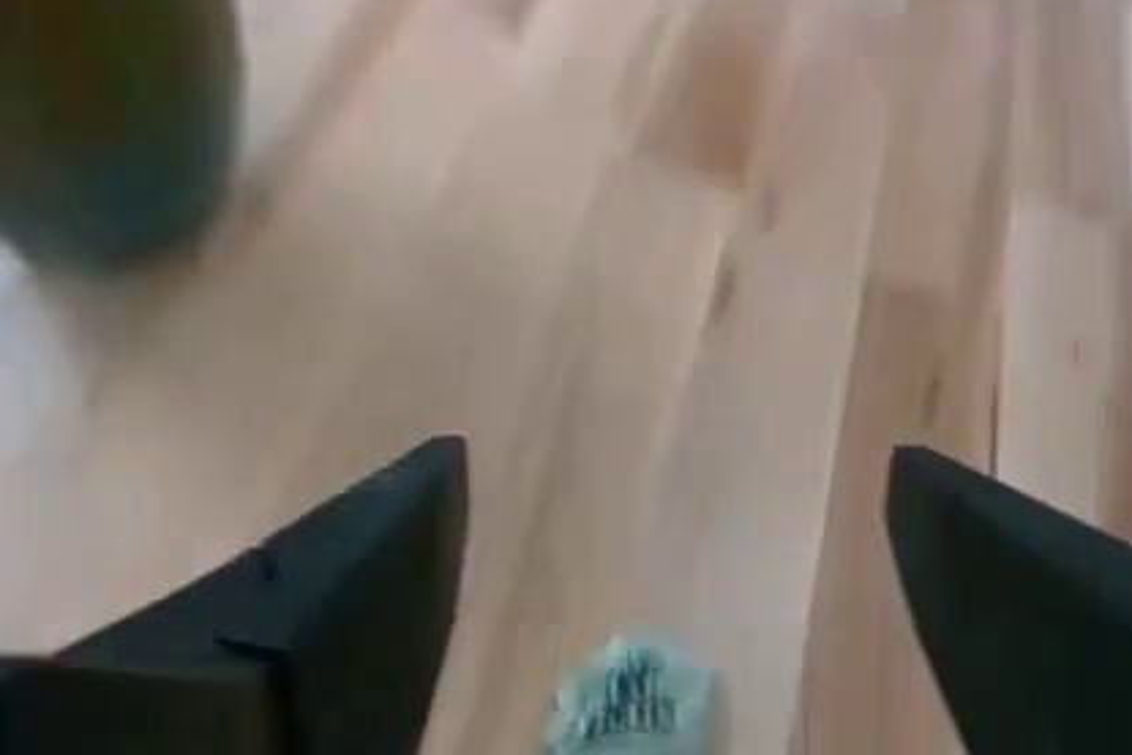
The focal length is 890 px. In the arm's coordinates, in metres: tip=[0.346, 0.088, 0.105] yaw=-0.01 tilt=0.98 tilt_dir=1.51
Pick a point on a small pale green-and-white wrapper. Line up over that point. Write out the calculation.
Small pale green-and-white wrapper: at (626, 729)
Going straight down, the gripper lands at: (622, 705)
Gap right in the image ~ 0.001 m
Gap up in the image ~ -0.005 m
Image right, in the arm's axes = (cos(yaw), sin(yaw)) = (cos(-0.01), sin(-0.01)) = (1.000, -0.010)
Image up, in the arm's axes = (-sin(yaw), cos(yaw)) = (0.010, 1.000)
Move = gap right * image right + gap up * image up = 0.001 * (1.000, -0.010) + (-0.005) * (0.010, 1.000) = (0.001, -0.005) m
Goal = tip + move = (0.346, 0.088) + (0.001, -0.005) = (0.347, 0.083) m
Length of the move = sqrt(0.001**2 + (-0.005)**2) = 0.005 m
Lined up before the move (within 0.02 m)? 0.005 < 0.02, so yes
